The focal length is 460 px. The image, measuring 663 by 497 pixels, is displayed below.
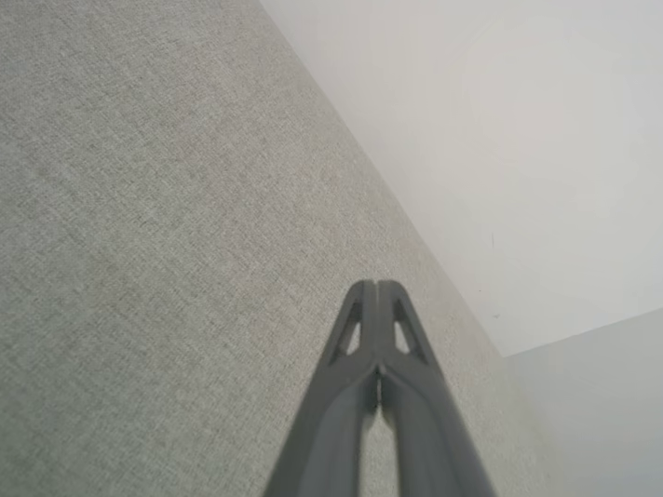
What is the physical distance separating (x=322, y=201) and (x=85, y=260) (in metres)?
0.171

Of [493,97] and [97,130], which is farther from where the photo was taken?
[493,97]

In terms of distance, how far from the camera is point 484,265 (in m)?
0.759

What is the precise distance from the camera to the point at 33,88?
187mm

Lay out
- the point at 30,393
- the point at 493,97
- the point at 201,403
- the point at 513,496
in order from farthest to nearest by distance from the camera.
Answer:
the point at 493,97 > the point at 513,496 > the point at 201,403 > the point at 30,393

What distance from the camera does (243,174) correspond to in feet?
0.877

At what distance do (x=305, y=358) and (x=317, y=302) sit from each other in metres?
0.037

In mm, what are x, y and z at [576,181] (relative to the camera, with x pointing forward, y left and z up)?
(637, -364, 100)

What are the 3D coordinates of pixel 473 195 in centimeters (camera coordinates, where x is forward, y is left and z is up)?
(69.5, -22.3, 8.3)

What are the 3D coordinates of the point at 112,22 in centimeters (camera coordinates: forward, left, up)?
(23.6, 11.2, 11.6)

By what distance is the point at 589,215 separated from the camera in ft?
2.161

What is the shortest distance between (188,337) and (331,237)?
13.4cm

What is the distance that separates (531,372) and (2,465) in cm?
94.2

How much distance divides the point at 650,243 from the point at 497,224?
237 millimetres

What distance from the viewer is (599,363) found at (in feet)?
2.683

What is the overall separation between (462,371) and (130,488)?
0.963 feet

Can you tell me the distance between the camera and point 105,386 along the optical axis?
0.170 meters

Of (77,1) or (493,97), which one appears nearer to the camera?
(77,1)

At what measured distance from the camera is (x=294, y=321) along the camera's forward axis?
0.821 ft

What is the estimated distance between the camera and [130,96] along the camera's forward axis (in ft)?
0.738

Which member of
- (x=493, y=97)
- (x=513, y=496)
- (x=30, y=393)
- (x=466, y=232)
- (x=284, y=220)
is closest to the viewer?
(x=30, y=393)

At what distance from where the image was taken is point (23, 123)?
180 millimetres
